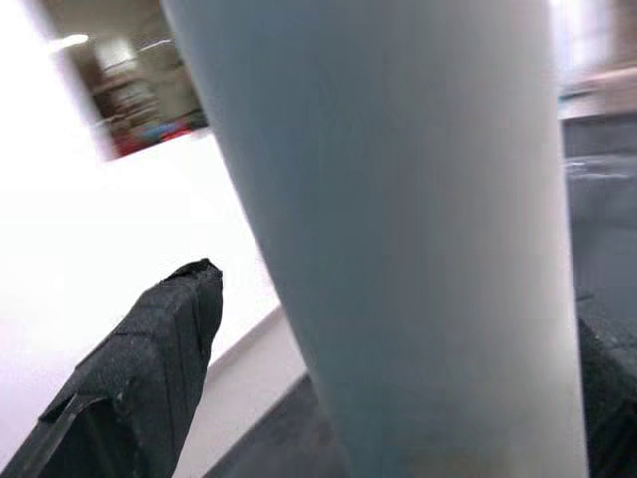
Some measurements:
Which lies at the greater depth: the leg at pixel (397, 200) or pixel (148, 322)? pixel (148, 322)
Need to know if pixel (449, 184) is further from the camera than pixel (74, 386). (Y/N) N
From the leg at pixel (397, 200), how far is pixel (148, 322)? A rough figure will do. 5 centimetres
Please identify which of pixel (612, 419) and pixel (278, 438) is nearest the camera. pixel (612, 419)
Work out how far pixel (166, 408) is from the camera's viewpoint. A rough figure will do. 7 centimetres
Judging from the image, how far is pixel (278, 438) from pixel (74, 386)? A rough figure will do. 25 centimetres
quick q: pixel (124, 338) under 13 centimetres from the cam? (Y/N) Y
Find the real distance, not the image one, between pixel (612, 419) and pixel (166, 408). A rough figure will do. 7 centimetres
